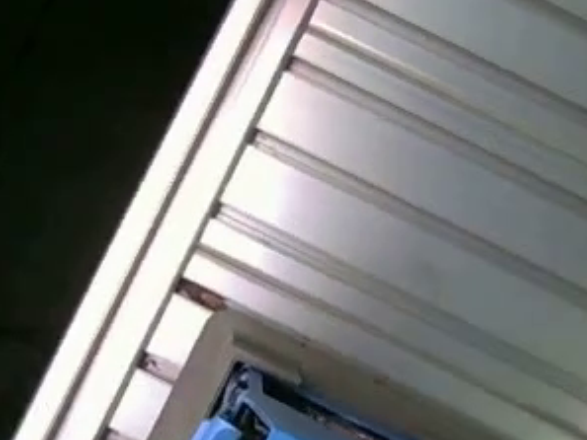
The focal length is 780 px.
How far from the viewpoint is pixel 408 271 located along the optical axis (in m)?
0.378

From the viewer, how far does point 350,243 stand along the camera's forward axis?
37.7cm

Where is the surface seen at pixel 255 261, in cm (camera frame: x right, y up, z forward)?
(-1.8, -2.0, 37.4)

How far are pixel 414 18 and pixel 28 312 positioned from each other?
96.1 centimetres

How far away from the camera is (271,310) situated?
1.226ft

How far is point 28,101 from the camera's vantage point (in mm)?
1204

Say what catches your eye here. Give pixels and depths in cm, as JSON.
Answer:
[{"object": "ribbed worktop", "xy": [580, 135], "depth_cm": 38.5}]

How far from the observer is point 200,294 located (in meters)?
0.376

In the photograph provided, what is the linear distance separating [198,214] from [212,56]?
0.252ft

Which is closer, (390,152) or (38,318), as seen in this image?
(390,152)

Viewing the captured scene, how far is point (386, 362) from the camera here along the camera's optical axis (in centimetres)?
37.5

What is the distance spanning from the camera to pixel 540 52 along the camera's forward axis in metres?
0.386

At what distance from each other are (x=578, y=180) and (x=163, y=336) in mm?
214

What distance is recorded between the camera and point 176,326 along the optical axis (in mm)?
370

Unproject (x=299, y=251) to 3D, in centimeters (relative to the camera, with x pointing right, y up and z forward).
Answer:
(0.3, -1.5, 37.6)

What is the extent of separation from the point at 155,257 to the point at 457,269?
0.145 metres
